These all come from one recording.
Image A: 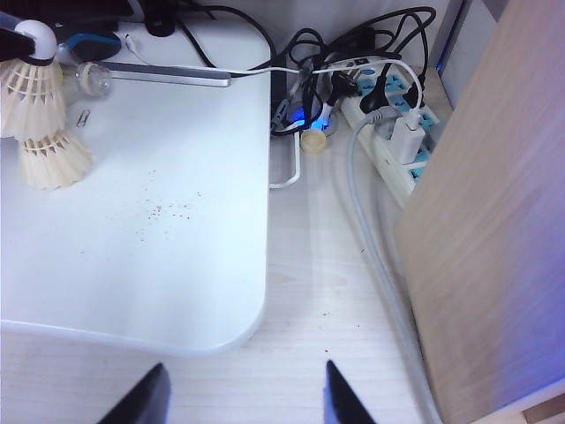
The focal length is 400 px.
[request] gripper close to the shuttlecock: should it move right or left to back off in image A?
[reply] right
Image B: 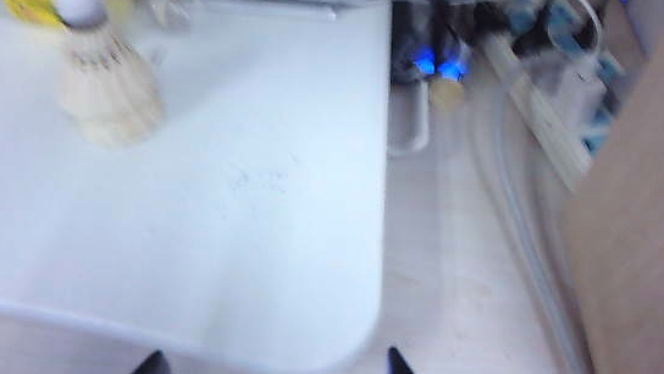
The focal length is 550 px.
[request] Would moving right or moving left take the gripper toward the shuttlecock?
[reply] left
